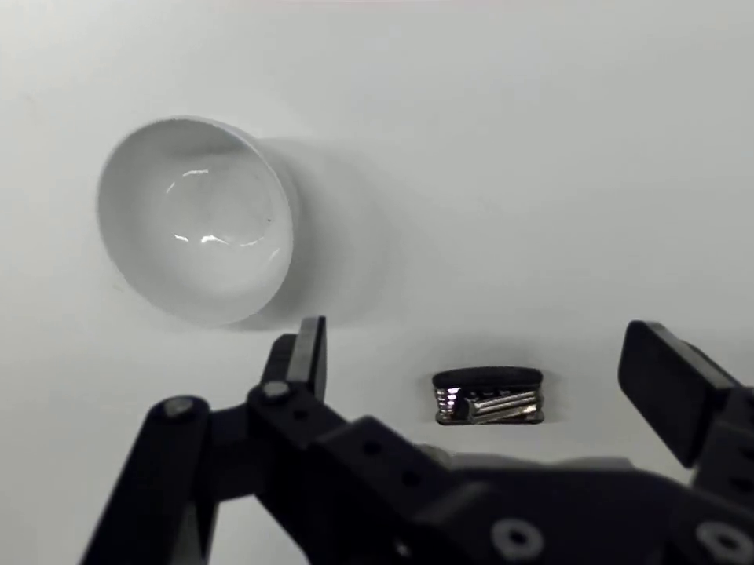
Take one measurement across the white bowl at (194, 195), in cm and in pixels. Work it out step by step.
True size ~ 14.3 cm
Edges: (125, 277), (268, 163)
Size in the image = sqrt((268 - 125)**2 + (277 - 163)**2) = 183 px
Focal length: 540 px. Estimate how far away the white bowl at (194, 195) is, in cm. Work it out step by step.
Depth = focal length * true size / size in the image = 540 * 14.3 / 183 = 42.2 cm
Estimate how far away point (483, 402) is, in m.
0.434
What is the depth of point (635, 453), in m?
0.455
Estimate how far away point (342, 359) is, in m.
0.485
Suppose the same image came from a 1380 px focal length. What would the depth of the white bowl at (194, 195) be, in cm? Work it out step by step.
Depth = focal length * true size / size in the image = 1380 * 14.3 / 183 = 107.8 cm
